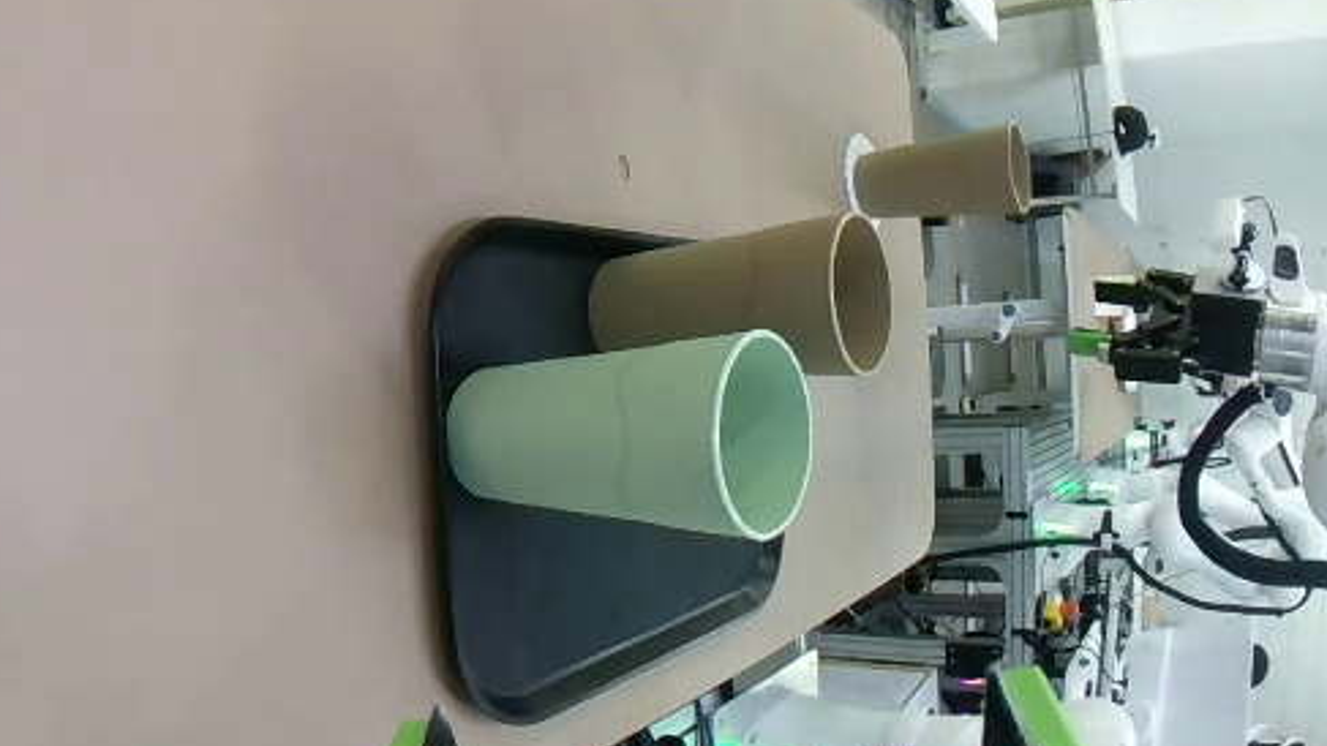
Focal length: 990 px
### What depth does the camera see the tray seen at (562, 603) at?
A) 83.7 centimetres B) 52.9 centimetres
B) 52.9 centimetres

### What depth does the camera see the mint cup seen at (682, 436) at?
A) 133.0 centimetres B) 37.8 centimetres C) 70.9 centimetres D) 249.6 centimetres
B) 37.8 centimetres

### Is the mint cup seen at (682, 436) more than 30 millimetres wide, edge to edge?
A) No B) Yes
B) Yes

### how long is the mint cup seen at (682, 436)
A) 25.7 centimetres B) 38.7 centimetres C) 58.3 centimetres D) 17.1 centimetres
D) 17.1 centimetres

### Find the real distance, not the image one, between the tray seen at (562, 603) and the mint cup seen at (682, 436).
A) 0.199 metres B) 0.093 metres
A) 0.199 metres

